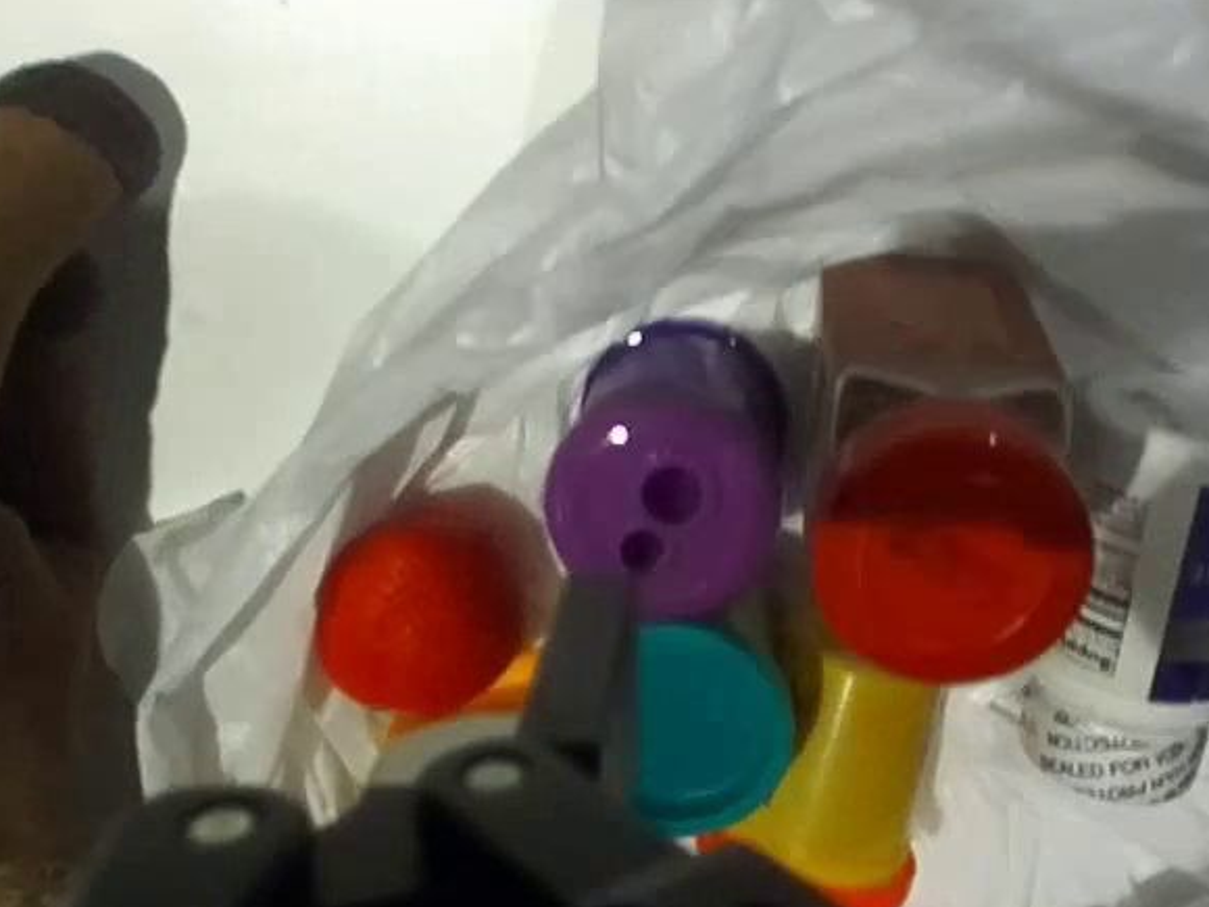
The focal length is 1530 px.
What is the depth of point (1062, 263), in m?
0.307
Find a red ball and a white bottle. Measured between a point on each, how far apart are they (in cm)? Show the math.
Red ball: at (424, 609), depth ≈ 31.7 cm
White bottle: at (1170, 580), depth ≈ 30.1 cm
Gap across the image ≈ 15.1 cm
Depth gap = 31.7 − 30.1 = 1.6 cm
Total distance = √(gap across the image² + depth gap²) = √(15.1² + 1.6²) = 15.2 cm
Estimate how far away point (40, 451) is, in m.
0.325
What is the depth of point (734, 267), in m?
0.321
